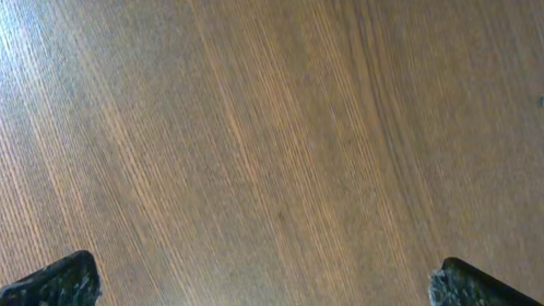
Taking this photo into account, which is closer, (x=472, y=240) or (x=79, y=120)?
(x=79, y=120)

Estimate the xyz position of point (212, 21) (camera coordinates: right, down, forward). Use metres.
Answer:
(-0.043, -0.095, 0.254)

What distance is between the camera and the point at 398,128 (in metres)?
0.278

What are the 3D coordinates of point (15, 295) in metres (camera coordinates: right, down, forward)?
(-0.049, 0.027, 0.068)

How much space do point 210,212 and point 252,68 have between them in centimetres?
10.9

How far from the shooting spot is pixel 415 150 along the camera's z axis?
0.922ft

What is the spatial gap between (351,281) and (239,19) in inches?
8.48

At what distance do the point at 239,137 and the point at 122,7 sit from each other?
12.1cm

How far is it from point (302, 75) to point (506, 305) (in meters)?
0.215

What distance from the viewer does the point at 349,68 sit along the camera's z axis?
271 mm

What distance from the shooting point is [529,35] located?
0.969 ft

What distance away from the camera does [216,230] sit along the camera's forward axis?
259mm

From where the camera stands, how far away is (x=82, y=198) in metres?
0.244

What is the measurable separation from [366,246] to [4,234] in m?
0.256

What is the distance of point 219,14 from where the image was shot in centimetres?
25.4

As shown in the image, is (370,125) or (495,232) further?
(495,232)

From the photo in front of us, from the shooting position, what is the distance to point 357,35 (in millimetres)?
271

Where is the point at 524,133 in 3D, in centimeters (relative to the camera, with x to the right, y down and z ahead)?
(21.5, -1.6, 29.7)

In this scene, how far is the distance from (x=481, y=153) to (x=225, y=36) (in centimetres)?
22.6

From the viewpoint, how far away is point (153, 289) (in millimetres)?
253

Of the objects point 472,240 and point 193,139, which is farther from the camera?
point 472,240
